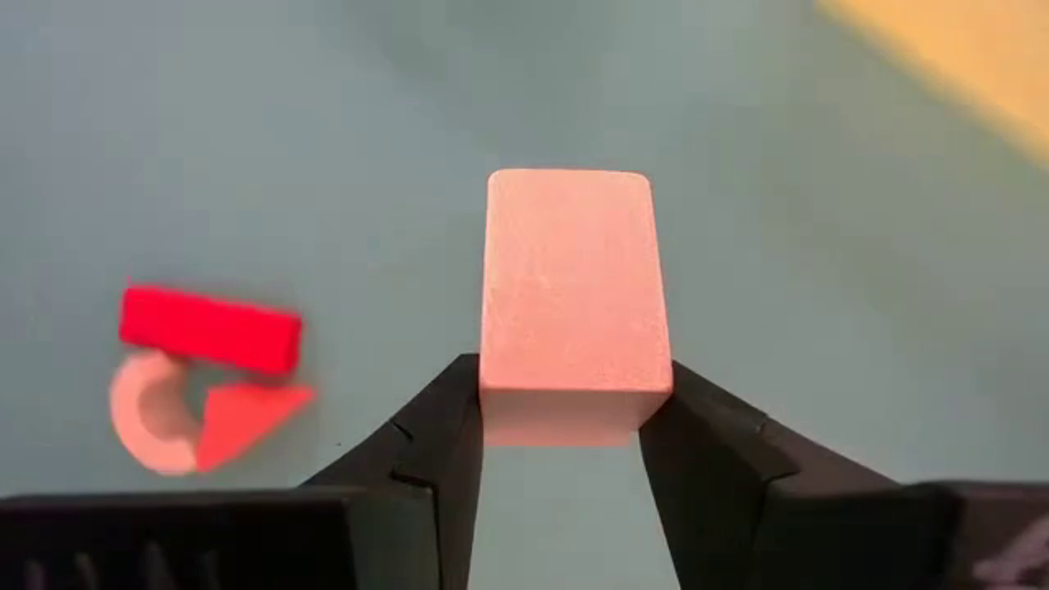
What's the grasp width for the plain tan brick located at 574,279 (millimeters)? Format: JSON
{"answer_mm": 29}

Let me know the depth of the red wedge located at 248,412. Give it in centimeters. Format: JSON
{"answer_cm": 25.2}

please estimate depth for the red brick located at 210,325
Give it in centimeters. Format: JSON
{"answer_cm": 26.6}

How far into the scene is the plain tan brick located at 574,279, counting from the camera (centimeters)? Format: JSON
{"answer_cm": 8.7}

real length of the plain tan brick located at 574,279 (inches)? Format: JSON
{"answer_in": 2.1}

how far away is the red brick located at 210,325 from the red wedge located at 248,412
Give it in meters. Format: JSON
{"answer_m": 0.050}

